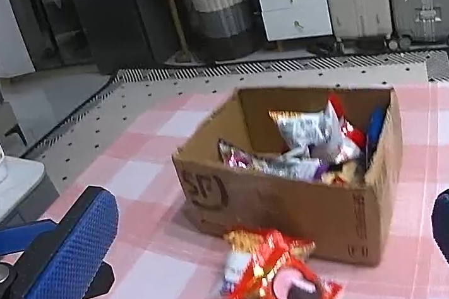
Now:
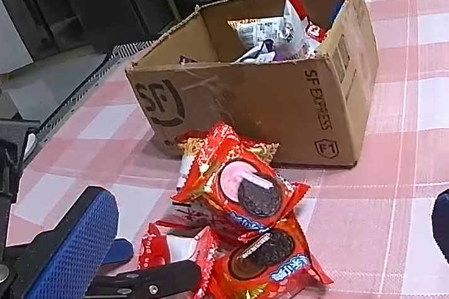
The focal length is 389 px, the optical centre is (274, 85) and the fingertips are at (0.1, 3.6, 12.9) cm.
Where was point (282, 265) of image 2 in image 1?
out of view
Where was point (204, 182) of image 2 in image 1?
[259, 285]
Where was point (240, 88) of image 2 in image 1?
[288, 196]
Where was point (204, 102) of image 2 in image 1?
[250, 199]
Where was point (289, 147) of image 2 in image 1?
[323, 246]
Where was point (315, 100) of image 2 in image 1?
[357, 217]
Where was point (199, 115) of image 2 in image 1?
[242, 207]
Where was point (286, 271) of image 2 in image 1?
out of view
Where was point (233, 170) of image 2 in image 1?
[284, 276]
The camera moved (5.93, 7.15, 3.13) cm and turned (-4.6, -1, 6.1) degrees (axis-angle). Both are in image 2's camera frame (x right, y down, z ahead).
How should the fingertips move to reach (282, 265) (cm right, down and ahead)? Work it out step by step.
In image 1: out of view, so can't triangulate
Depth ≈ 24.2 cm
Right of the camera ≈ 0.5 cm
Down from the camera ≈ 12.1 cm
From the fingertips = (right, down, depth) - fingertips = (0.5, 12.1, 24.2) - (0.1, 3.6, 12.9) = (0.4, 8.5, 11.3) cm
Would closing now pinch that exact spot? no
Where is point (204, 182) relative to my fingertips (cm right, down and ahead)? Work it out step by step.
In image 1: (259, 285)
Lens distortion: large, but it mostly cancels out here
Corrected for the turn = (259, 285) rotated by (4.6, 1, -6.1) degrees = (285, 247)
Disparity in x = 285 - 204 = 81 px
Pixels from centre = 285 - 274 = 11 px
Depth = (focal length · move right - pixels from centre · move ahead) / disparity = (389 · 5.93 - 11 · 3.13) / 81 = (2306.77 - 34.43) / 81 = 2272.34 / 81 = 28.1 cm
Right of the camera ≈ -5.3 cm
Down from the camera ≈ 7.3 cm
From the fingertips = (right, down, depth) - fingertips = (-5.3, 7.3, 28.1) - (0.1, 3.6, 12.9) = (-5.4, 3.7, 15.2) cm
Would closing now pinch that exact spot? no
